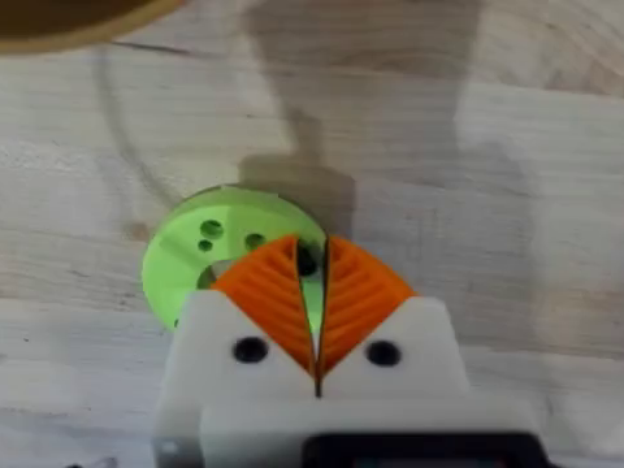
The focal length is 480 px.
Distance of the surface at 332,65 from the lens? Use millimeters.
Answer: about 181 mm
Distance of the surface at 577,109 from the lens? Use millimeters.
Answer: about 189 mm
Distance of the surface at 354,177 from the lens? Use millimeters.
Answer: about 206 mm
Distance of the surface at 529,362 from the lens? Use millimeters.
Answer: about 263 mm
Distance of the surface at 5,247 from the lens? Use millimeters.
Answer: about 229 mm
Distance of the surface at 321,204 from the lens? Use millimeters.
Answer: about 213 mm
